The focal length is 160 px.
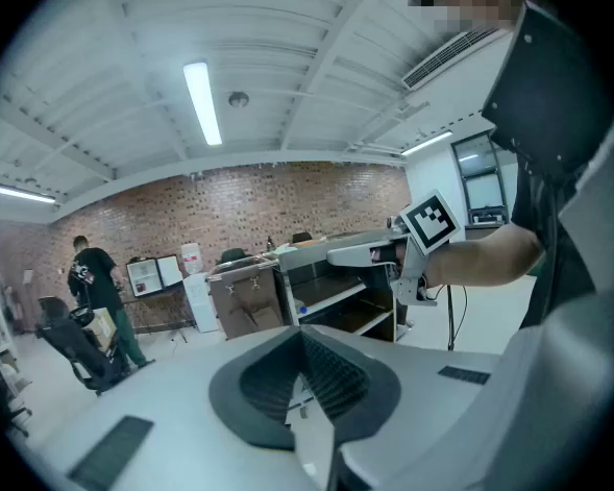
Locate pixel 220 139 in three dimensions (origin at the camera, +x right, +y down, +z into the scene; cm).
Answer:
(-161.2, -198.8, 237.2)

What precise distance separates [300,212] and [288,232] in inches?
24.76

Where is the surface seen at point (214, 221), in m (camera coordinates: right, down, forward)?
(-2.137, -0.554, 3.279)

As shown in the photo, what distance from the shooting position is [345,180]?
14.197ft

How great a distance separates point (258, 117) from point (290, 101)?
0.767 m

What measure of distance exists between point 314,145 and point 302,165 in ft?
2.277

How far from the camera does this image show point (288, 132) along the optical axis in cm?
315.5

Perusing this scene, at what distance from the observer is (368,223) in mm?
4536

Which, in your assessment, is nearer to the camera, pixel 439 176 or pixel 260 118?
pixel 260 118

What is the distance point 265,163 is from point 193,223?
2.289m

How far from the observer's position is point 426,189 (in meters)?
4.441

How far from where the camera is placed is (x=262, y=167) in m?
3.627

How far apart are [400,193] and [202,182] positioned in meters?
6.185

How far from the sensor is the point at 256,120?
110.15 inches

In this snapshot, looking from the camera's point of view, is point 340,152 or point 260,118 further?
point 340,152

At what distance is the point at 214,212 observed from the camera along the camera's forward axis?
129.12 inches

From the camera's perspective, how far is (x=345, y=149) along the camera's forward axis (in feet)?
13.565

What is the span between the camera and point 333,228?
4.165 metres

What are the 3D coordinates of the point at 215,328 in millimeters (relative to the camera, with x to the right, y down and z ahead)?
(-1932, 1764, 2800)

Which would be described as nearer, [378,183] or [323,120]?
[323,120]

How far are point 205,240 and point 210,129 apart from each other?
2284 mm
